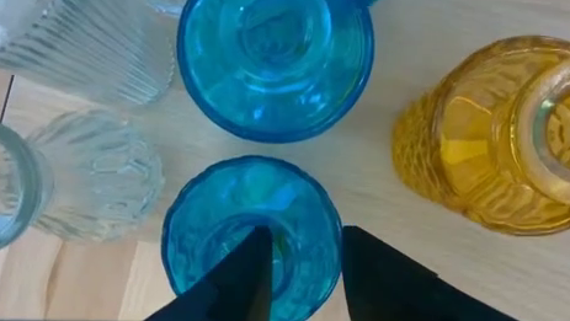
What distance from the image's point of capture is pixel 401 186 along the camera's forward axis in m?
0.22

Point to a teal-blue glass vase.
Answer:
(246, 233)

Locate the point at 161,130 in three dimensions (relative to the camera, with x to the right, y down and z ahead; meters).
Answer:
(-0.069, -0.016, 0.220)

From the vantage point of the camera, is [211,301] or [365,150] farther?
[365,150]

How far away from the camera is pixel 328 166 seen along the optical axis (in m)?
0.22

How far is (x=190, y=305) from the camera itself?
0.203 ft

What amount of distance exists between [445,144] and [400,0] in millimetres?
111

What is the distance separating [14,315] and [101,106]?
0.16 meters

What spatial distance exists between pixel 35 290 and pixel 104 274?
49mm

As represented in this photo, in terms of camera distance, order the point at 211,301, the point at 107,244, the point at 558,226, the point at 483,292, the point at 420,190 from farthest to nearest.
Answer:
the point at 107,244 → the point at 483,292 → the point at 420,190 → the point at 558,226 → the point at 211,301

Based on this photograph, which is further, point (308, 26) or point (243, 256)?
point (308, 26)

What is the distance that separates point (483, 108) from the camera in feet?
0.46

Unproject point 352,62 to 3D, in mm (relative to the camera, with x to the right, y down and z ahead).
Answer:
(21, -30, 125)

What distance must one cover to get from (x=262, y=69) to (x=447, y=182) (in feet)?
0.27

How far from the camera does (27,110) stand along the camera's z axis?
22.0cm

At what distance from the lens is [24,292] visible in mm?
255

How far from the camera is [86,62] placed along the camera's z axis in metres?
0.14

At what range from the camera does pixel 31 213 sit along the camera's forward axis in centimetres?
10.1
